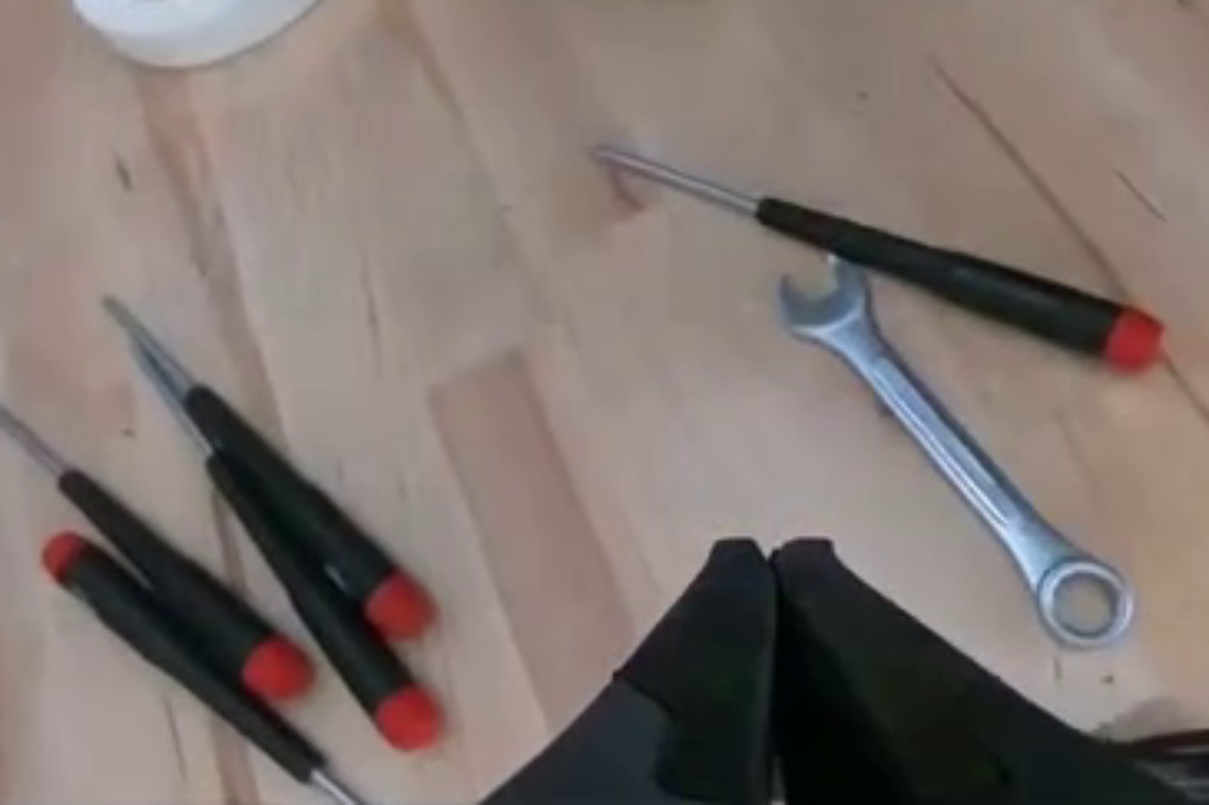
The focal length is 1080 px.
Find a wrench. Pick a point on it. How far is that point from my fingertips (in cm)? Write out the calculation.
Where the fingertips would meet: pixel (780, 582), depth ≈ 10.9 cm
Wrench: pixel (829, 319), depth ≈ 28.6 cm
Forward = object depth - fingertip depth = 28.6 - 10.9 = 17.7 cm
Right of the fingertips ≈ 3.0 cm
Down from the fingertips ≈ -4.0 cm
Straight-line distance = √(forward² + right² + down²) = √(17.7² + 3.0² + (-4.0)²) = 18.4 cm
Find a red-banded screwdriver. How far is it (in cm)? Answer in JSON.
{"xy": [342, 581], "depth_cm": 28.0}
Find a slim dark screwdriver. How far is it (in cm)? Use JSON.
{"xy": [84, 568], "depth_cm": 29.9}
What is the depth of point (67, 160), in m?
0.389
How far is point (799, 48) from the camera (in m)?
0.329
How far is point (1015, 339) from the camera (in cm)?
27.4
